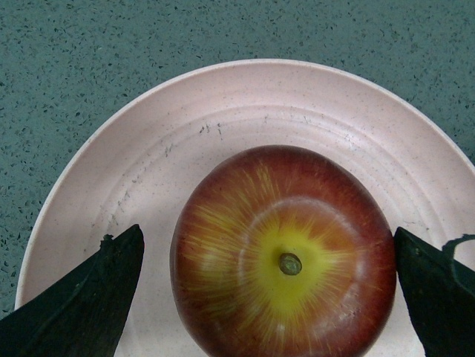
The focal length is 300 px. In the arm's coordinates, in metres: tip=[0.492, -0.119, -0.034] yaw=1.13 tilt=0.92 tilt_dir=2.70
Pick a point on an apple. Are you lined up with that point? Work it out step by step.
Apple: pixel (283, 267)
Spot straight below the gripper: (267, 236)
Offset right in the picture: about 0.002 m
Offset up in the picture: about -0.011 m
Picture right, in the arm's axes = (cos(yaw), sin(yaw)) = (cos(1.13), sin(1.13)) = (0.427, 0.904)
Picture up, in the arm's axes = (-sin(yaw), cos(yaw)) = (-0.904, 0.427)
Move = offset right * picture right + offset up * picture up = 0.002 * (0.427, 0.904) + (-0.011) * (-0.904, 0.427) = (0.011, -0.003) m
Target = tip + move = (0.492, -0.119) + (0.011, -0.003) = (0.503, -0.122) m
Length of the move = sqrt(0.011^2 + (-0.003)^2) = 0.011 m
Lined up (within 0.02 m)? 0.011 < 0.02, so yes
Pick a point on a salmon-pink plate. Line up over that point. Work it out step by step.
Salmon-pink plate: pixel (137, 170)
Spot straight below the gripper: (267, 236)
Offset right in the picture: about -0.062 m
Offset up in the picture: about 0.042 m
Picture right, in the arm's axes = (cos(yaw), sin(yaw)) = (cos(1.13), sin(1.13)) = (0.427, 0.904)
Picture up, in the arm's axes = (-sin(yaw), cos(yaw)) = (-0.904, 0.427)
Move = offset right * picture right + offset up * picture up = -0.062 * (0.427, 0.904) + 0.042 * (-0.904, 0.427) = (-0.064, -0.038) m
Target = tip + move = (0.492, -0.119) + (-0.064, -0.038) = (0.428, -0.157) m
Length of the move = sqrt((-0.064)^2 + (-0.038)^2) = 0.074 m
Lined up before the move (within 0.02 m)? 0.074 >= 0.02, so no
